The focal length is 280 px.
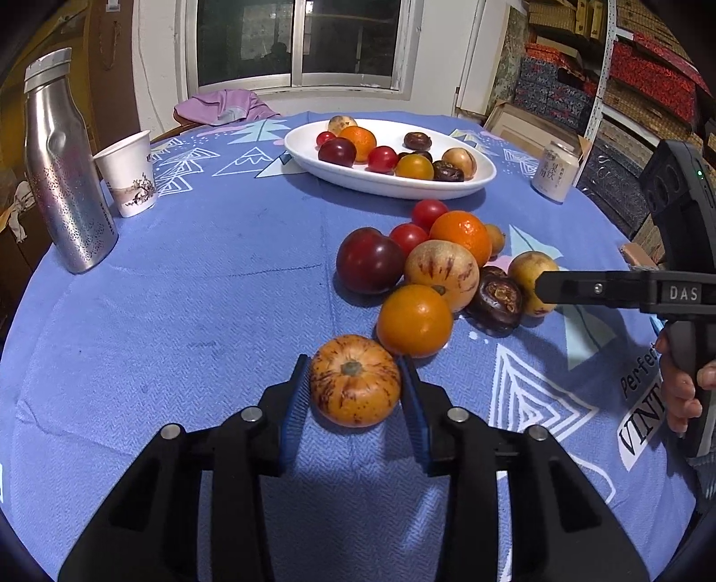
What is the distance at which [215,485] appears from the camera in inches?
1.86

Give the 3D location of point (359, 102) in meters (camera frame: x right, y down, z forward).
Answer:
(0.027, -0.979, 1.153)

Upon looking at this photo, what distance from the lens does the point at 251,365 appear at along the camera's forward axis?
0.439ft

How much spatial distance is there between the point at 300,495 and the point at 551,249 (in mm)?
308

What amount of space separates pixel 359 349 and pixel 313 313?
5.6 cm

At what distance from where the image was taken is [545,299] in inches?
5.20

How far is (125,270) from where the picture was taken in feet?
0.56

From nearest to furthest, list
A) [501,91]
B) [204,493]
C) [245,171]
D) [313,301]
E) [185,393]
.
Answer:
[204,493], [185,393], [313,301], [245,171], [501,91]

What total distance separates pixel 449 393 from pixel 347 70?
1571 millimetres

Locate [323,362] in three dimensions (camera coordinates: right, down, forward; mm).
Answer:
(-12, 28, 110)

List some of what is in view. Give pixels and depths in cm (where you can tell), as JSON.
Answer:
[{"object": "orange striped fruit", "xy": [355, 381], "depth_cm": 10.2}, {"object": "steel bottle", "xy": [63, 170]}, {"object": "paper cup", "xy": [130, 179], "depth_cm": 19.8}, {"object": "white oval plate", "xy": [448, 190], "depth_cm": 22.1}, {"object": "purple cloth", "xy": [224, 105], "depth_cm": 77.5}, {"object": "drink can", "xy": [555, 173], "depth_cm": 30.5}]

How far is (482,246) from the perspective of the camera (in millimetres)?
167

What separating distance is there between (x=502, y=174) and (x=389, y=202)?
0.861 ft

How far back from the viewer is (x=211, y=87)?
0.96 meters

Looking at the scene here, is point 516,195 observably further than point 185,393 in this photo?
Yes

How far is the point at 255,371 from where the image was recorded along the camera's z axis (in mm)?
132

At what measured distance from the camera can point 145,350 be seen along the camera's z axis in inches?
5.09

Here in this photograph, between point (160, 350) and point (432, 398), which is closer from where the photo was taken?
point (432, 398)
